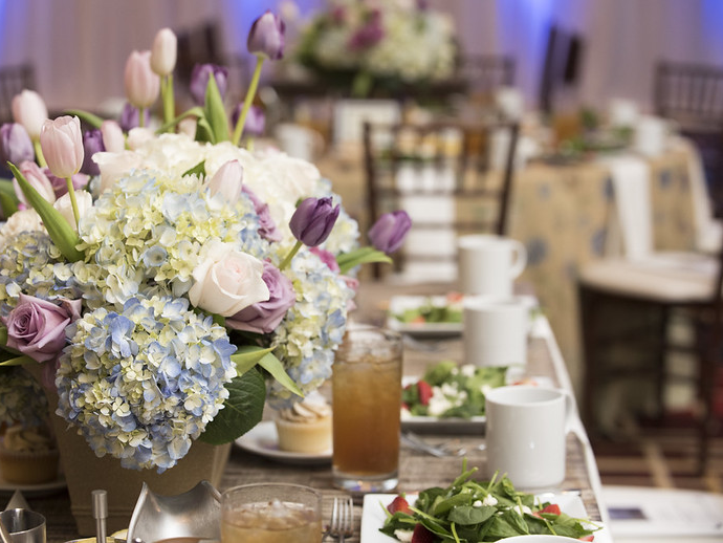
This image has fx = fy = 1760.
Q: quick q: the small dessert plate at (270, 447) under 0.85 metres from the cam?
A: Nope
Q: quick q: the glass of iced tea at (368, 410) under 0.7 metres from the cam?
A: Nope
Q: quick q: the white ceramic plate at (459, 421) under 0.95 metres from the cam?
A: Nope
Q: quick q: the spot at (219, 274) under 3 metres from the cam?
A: Yep
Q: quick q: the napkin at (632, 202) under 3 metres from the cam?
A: Nope
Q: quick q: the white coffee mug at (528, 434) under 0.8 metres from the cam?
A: Nope
